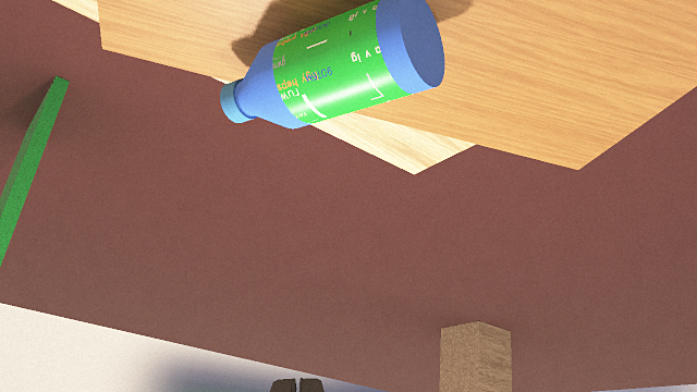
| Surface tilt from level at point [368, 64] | 36 deg |
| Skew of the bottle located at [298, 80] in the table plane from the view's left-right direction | 33 deg |
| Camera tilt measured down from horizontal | 26 deg |
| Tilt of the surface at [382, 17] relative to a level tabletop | 81 deg |
